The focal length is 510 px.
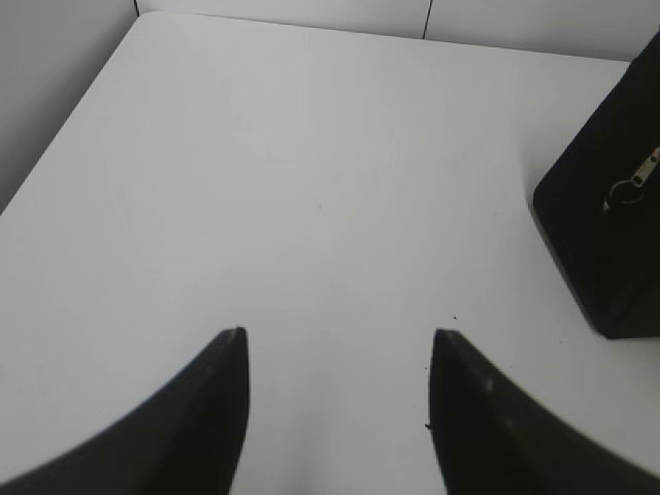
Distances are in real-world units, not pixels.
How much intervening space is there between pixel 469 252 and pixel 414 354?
0.11m

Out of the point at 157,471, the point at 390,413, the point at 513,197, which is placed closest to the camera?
the point at 157,471

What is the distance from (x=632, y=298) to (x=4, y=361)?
420 mm

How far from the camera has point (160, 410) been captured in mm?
83

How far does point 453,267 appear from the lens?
421 millimetres

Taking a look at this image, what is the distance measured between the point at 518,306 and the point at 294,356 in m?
0.18

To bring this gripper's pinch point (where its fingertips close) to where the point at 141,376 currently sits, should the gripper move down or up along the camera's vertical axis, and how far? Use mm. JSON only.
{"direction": "down", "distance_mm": 63}

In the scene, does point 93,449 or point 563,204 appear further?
point 563,204

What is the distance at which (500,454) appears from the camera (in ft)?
0.25

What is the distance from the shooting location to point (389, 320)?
0.39 meters

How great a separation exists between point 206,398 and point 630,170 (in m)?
0.36

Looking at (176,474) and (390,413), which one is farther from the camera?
(390,413)

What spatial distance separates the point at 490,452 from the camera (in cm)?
8.2

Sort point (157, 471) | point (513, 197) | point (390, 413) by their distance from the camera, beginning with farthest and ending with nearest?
point (513, 197)
point (390, 413)
point (157, 471)

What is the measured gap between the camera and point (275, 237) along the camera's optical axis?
1.384 feet

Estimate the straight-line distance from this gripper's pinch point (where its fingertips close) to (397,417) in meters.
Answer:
0.24

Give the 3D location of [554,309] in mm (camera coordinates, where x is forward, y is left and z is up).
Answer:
(407, -179, -63)

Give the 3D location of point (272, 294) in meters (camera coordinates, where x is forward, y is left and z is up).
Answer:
(0.389, 0.044, -0.049)

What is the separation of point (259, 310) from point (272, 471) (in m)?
0.11

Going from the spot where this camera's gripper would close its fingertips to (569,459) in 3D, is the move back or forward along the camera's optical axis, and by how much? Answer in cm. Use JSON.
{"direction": "back", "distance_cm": 5.1}

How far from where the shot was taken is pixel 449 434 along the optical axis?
0.343ft

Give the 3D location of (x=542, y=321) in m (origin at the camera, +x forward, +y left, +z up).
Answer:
(0.400, -0.167, -0.071)

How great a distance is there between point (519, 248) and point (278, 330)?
22.2 centimetres

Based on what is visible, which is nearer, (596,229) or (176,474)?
(176,474)

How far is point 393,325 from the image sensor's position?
1.254ft

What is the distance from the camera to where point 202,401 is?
0.283 feet

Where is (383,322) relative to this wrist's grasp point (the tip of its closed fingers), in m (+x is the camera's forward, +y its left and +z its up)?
(0.263, -0.038, -0.038)
